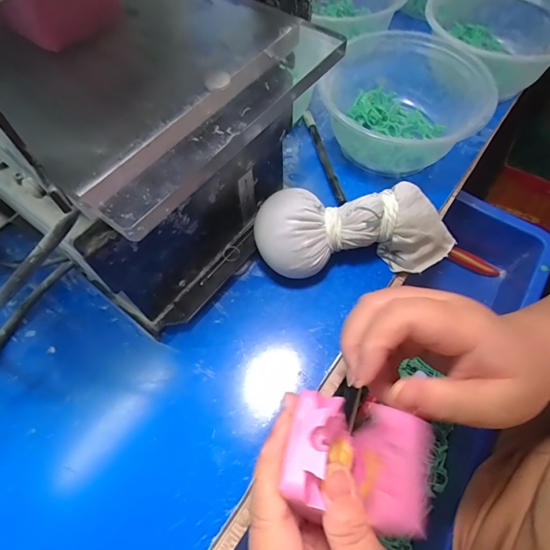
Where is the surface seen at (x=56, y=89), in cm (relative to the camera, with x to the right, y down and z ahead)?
(-9.5, -8.1, 16.0)

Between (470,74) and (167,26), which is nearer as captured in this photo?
(167,26)

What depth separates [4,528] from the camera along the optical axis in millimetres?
214

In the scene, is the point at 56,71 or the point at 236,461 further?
the point at 236,461

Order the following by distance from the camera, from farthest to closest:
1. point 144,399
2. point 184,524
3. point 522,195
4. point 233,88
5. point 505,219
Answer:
point 522,195, point 505,219, point 144,399, point 184,524, point 233,88

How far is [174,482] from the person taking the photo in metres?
0.225

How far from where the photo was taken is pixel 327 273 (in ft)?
0.935

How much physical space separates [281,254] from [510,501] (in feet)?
0.768

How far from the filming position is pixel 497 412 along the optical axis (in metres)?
0.176

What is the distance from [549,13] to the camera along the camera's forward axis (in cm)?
34.9

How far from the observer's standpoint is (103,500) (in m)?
0.220

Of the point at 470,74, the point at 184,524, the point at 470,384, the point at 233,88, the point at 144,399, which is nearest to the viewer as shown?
the point at 233,88

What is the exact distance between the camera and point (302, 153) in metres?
0.340

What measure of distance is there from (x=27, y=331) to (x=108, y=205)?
0.199 m

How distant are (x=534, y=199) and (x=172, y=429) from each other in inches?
24.35

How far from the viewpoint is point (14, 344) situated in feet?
0.873

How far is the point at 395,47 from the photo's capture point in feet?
1.066

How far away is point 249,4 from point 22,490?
11.76 inches

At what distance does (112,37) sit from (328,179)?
198 millimetres

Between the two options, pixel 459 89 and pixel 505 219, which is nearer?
pixel 459 89

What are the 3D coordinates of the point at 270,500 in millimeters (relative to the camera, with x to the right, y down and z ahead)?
(-2, 92, 154)

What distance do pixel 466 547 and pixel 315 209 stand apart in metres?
0.265

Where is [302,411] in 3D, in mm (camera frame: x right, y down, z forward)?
(13, 61, 170)
